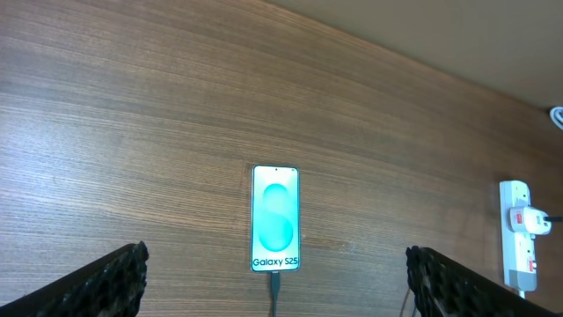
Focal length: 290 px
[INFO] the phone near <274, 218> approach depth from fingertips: 25 cm
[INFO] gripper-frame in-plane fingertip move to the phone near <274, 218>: left: 1 cm, down: 18 cm
